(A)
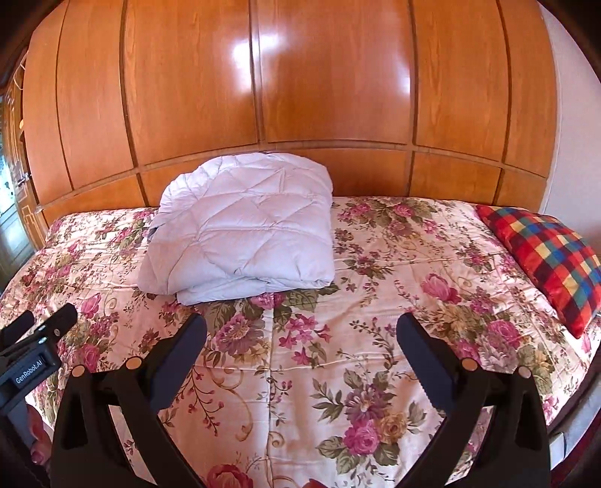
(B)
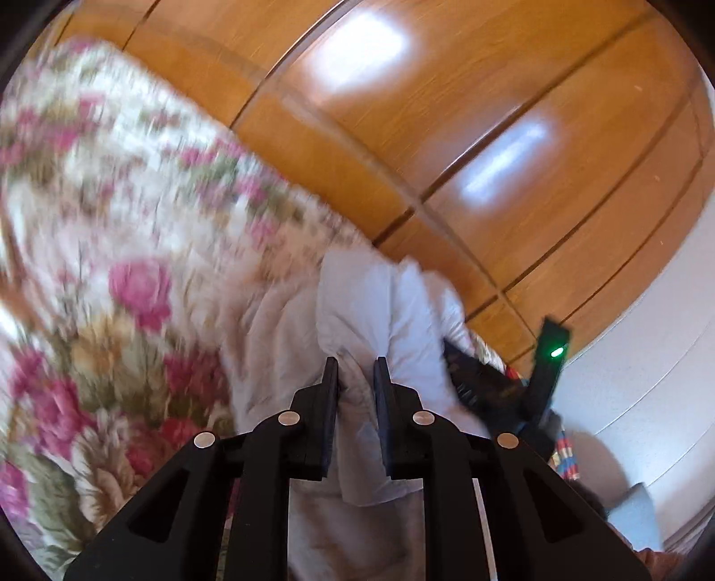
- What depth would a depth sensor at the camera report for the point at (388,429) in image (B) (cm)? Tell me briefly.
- Looks like 7.4 centimeters.
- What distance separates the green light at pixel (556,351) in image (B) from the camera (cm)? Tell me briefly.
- 18.7 centimeters, roughly.
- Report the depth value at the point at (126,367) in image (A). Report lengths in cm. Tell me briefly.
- Roughly 5.9 centimeters.
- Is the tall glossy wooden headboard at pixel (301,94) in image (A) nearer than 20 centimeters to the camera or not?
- No
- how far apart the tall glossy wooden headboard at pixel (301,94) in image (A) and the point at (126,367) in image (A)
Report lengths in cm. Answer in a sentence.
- I'd say 55.6 centimeters.
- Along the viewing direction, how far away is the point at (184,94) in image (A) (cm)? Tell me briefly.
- Close to 42.4 centimeters.
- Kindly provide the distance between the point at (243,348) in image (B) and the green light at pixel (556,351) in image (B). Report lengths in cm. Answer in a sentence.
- The distance is about 25.9 centimeters.
